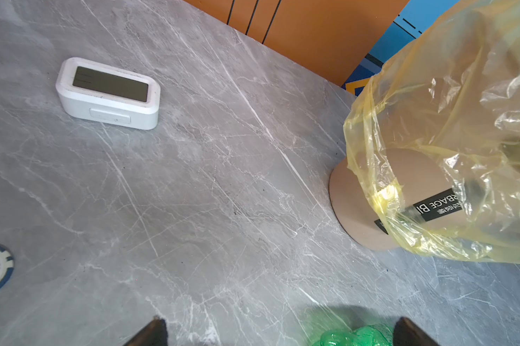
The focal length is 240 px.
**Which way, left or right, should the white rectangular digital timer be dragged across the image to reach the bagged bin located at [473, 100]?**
Right

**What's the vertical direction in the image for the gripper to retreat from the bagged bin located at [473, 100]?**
Down

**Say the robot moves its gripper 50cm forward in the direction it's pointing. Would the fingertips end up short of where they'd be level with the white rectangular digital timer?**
No

